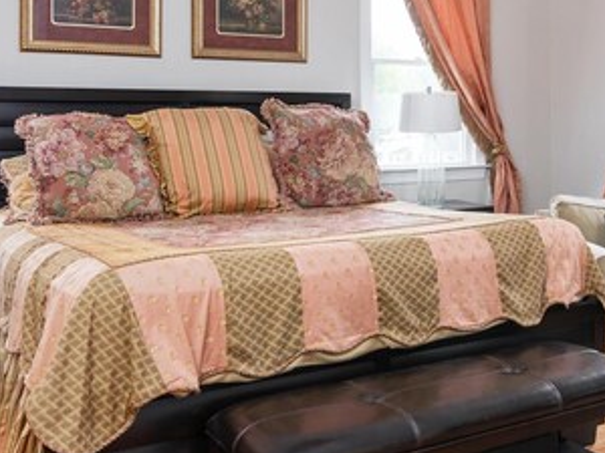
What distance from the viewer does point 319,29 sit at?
4.99 meters

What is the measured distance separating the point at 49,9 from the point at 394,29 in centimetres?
201

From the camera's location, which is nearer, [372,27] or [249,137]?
[249,137]

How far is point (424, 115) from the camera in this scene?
471 centimetres

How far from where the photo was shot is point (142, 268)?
7.65 ft

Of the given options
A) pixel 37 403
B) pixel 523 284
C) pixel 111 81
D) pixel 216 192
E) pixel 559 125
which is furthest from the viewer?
pixel 559 125

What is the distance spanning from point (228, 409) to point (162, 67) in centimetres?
269

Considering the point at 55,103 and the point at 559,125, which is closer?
the point at 55,103

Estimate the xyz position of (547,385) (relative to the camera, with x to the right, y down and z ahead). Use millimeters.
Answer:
(695, 453, 2372)

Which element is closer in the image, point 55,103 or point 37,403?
point 37,403

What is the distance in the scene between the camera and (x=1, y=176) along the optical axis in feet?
13.7

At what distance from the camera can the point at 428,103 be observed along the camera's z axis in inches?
186

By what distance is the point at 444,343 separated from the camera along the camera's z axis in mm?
2834

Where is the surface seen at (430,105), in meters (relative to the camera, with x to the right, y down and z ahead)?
(0.71, -0.68, 4.72)

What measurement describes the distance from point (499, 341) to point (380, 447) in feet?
3.24

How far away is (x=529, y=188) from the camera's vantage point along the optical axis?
5.81 meters

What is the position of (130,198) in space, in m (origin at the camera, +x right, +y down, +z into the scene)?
(-0.68, -0.11, 3.55)

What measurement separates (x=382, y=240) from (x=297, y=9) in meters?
2.54

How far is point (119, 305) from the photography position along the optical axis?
88.7 inches

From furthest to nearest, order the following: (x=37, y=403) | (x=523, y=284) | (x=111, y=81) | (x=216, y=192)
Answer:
(x=111, y=81) > (x=216, y=192) > (x=523, y=284) > (x=37, y=403)

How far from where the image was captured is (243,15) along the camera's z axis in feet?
15.7

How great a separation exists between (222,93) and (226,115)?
25.2 inches

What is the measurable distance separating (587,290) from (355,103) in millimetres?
2383
